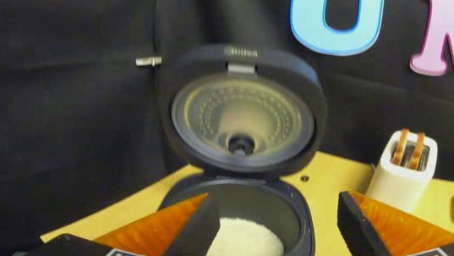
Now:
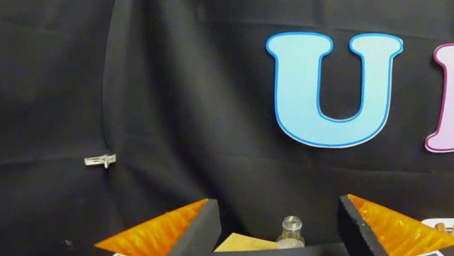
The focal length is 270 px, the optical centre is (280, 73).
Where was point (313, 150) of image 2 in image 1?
[318, 56]
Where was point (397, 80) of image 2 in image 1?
[389, 5]
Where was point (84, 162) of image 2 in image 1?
[135, 62]
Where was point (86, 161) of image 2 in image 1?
[137, 62]
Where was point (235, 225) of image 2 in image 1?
hidden
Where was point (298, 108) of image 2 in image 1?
[308, 19]
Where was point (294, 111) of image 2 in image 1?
[305, 21]
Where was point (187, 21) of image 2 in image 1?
out of view
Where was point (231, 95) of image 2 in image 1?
[257, 9]
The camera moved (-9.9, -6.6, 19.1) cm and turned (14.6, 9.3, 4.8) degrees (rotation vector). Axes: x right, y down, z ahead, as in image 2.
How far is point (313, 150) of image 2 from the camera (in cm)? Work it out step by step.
In image 1: (318, 56)
Lens distortion: too large to triangulate
Depth by eye ≈ 60.2 cm
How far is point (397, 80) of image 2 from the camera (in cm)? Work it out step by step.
In image 1: (389, 5)
Lens distortion: too large to triangulate
Depth by eye ≈ 58.5 cm
